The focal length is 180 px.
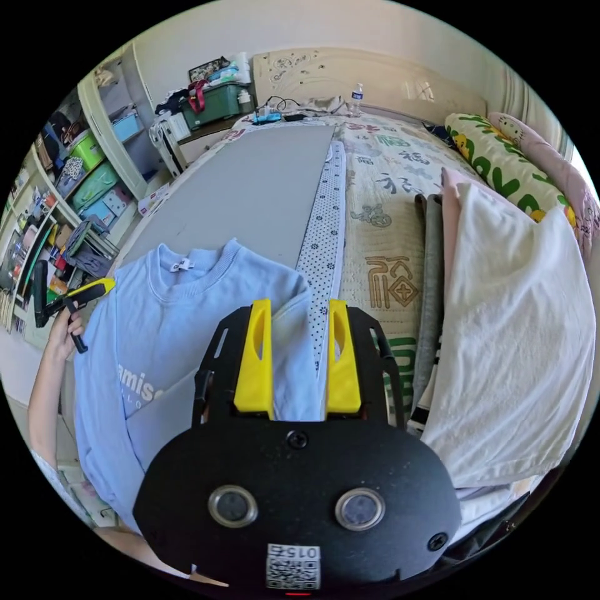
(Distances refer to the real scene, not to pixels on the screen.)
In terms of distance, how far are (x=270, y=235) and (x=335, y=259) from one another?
5.41 inches

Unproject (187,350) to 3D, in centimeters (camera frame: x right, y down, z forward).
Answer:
(-18.6, 7.0, 24.7)

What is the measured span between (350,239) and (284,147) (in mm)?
573

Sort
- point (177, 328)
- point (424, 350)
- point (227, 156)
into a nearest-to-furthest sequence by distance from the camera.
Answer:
point (424, 350) < point (177, 328) < point (227, 156)

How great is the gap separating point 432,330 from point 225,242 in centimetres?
39.3

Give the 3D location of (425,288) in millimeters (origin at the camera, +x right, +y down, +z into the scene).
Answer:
(182, -28, 224)

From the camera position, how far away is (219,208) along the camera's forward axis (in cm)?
39.0

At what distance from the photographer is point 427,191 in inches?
14.52

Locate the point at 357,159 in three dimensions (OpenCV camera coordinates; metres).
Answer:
(0.191, -0.506, 0.463)

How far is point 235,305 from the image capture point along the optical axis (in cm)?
27.1

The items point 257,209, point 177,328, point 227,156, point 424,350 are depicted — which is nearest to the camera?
point 424,350

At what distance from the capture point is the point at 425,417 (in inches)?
5.56

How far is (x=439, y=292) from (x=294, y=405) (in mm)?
250

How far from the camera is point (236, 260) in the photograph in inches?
11.34

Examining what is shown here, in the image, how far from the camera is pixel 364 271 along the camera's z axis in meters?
0.28

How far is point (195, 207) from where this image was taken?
1.359 ft

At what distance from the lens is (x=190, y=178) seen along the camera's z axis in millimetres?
532

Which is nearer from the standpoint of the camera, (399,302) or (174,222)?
(399,302)

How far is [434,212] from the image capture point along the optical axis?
240mm

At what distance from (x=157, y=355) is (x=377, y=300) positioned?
15.20 inches

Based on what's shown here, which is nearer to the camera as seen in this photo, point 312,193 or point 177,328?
point 177,328

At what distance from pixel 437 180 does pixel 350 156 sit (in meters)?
0.32

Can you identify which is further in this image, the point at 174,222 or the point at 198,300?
the point at 174,222
